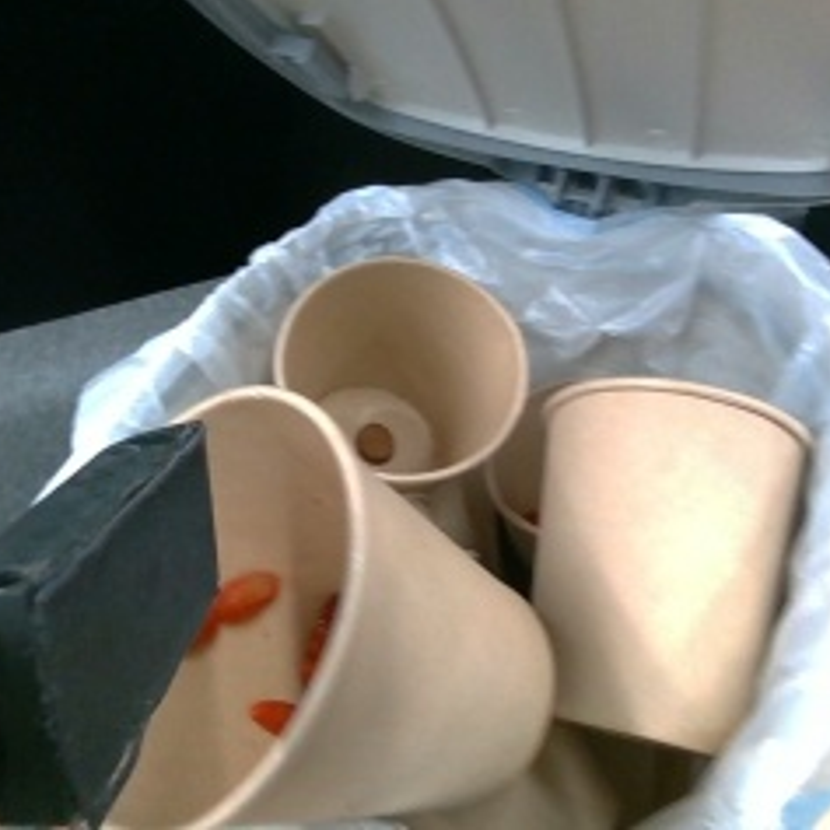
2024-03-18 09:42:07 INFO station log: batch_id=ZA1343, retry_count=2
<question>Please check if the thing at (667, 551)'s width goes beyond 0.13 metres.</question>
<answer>nope</answer>
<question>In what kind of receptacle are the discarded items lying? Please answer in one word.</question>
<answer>Bin</answer>
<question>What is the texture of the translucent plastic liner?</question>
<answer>Wrinkled and crinkly</answer>
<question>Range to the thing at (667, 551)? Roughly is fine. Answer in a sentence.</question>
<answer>I'd estimate 0.17 metres.</answer>
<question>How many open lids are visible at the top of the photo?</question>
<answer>There is one open lid.</answer>
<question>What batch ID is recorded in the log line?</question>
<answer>ZA1343</answer>
